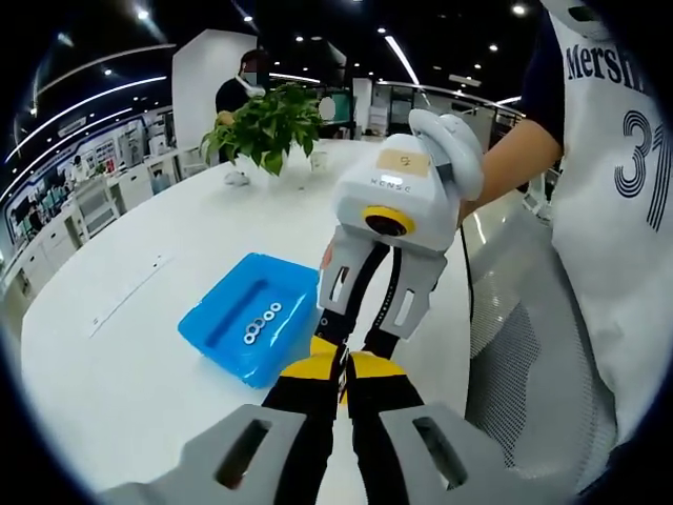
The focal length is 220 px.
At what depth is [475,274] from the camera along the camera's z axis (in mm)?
376

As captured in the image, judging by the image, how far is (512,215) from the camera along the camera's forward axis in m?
0.305

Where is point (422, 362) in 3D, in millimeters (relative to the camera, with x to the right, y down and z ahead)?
(100, 132, 238)

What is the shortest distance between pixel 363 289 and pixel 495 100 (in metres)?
6.903

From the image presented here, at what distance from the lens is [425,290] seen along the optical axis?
0.143 meters

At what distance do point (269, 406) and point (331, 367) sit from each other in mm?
42

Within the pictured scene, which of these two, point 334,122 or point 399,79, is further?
point 399,79

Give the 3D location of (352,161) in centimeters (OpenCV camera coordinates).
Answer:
(5.9, -45.7, 102.0)

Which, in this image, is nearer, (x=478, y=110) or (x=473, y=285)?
(x=473, y=285)

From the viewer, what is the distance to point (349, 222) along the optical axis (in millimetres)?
133

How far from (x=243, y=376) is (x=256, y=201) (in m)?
0.536

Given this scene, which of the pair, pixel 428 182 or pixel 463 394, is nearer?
pixel 428 182

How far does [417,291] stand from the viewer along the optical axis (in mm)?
144

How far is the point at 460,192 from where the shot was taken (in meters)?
0.109

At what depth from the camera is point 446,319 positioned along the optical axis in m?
0.289

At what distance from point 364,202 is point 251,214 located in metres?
0.505

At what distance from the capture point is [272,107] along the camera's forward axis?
1.764ft
